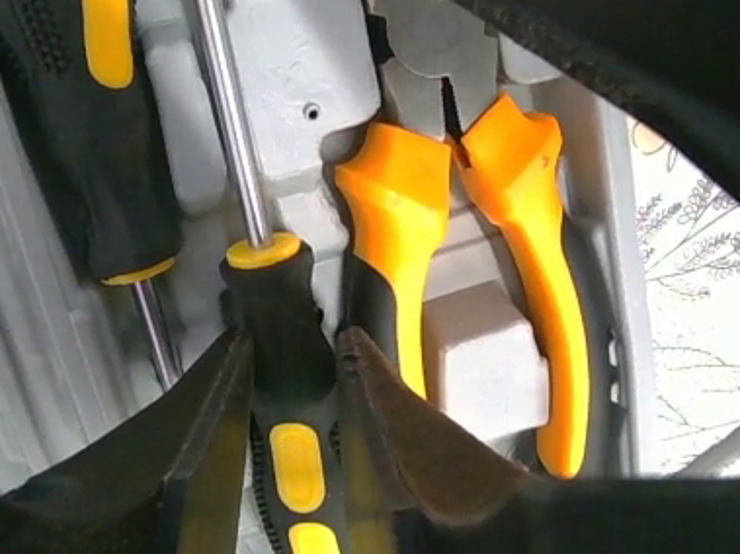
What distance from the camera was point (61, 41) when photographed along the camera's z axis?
11.3cm

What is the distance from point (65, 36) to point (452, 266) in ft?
0.30

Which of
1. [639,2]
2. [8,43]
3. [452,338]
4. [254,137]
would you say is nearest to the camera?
[639,2]

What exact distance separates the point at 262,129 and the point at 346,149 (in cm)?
1.7

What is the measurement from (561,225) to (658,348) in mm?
66

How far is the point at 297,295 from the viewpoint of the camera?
13.9 cm

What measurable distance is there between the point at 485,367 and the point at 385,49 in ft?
0.23

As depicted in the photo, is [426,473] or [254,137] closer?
[426,473]

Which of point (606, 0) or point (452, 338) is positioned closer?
point (606, 0)

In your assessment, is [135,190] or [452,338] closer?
[135,190]

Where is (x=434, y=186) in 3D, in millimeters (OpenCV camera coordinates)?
(12, -17, 144)

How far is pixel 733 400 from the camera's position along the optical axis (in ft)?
0.73

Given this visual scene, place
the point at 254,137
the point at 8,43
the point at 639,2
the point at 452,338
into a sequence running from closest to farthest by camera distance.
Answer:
the point at 639,2 < the point at 8,43 < the point at 254,137 < the point at 452,338

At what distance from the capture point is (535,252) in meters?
0.16

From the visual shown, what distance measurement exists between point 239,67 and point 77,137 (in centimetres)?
3.1

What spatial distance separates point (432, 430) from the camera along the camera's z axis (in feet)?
0.31

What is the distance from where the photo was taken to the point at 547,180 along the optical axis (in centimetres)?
15.4

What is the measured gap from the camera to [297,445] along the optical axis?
0.14 meters

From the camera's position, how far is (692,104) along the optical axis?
7.2 centimetres

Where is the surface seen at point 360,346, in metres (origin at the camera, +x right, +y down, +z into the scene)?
(-0.002, 0.012, 0.131)

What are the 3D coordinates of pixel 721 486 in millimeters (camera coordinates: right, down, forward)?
(16, 10, 36)

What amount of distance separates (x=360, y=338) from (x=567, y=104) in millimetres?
66

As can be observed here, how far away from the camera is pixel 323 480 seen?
0.15 m
